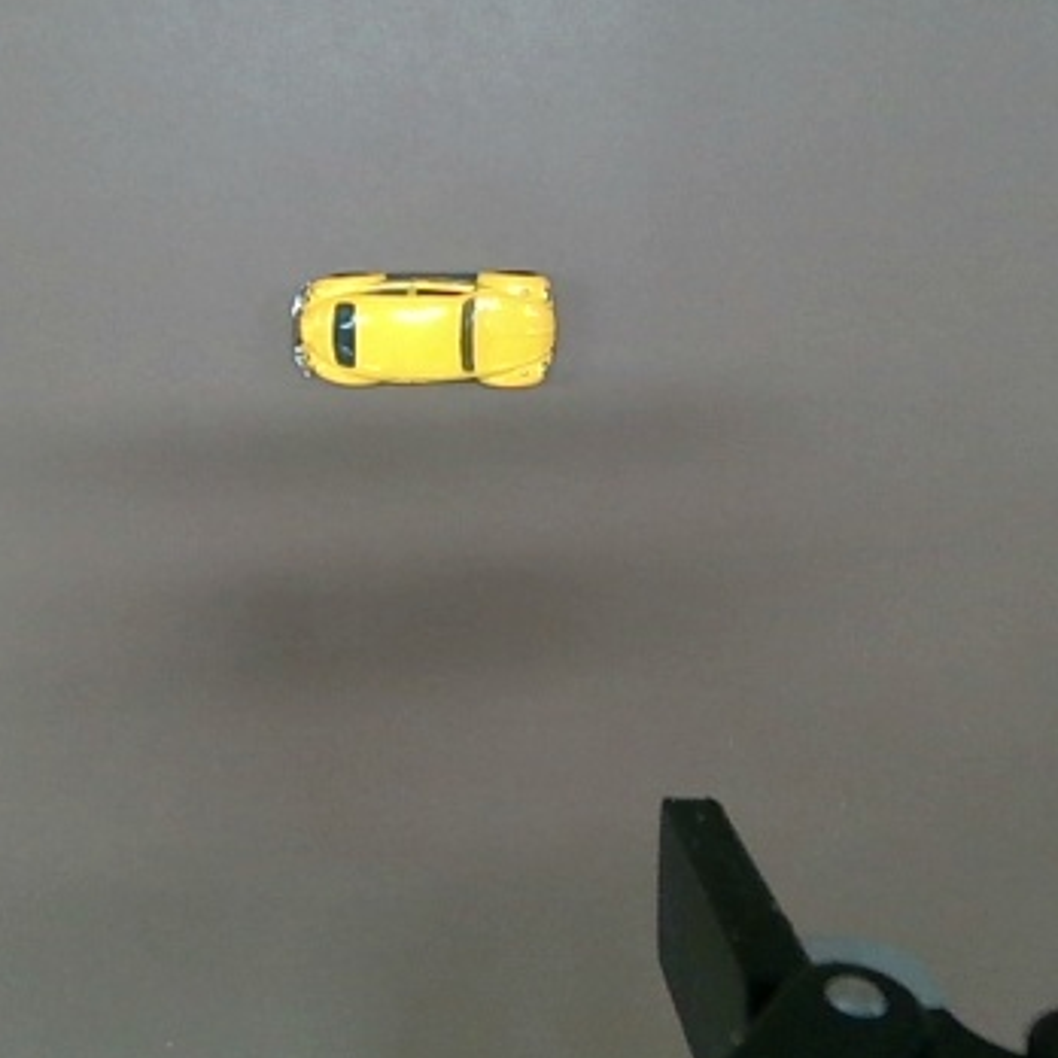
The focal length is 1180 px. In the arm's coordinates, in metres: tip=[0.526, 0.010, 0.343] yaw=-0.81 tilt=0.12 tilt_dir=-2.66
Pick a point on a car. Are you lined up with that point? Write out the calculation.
Car: at (363, 326)
Going straight down, the gripper lands at: (390, 370)
Offset right in the image ≈ -0.011 m
Offset up in the image ≈ 0.017 m
Image right, in the arm's axes = (cos(yaw), sin(yaw)) = (cos(-0.81), sin(-0.81)) = (0.689, -0.724)
Image up, in the arm's axes = (-sin(yaw), cos(yaw)) = (0.724, 0.689)
Move = offset right × image right + offset up × image up = -0.011 × (0.689, -0.724) + 0.017 × (0.724, 0.689) = (0.005, 0.020) m
New position = tip + move = (0.526, 0.010) + (0.005, 0.020) = (0.531, 0.030) m
Distance to move = √(0.005² + 0.020²) = 0.021 m
Lined up (within 0.02 m)? 0.021 ≥ 0.02, so no
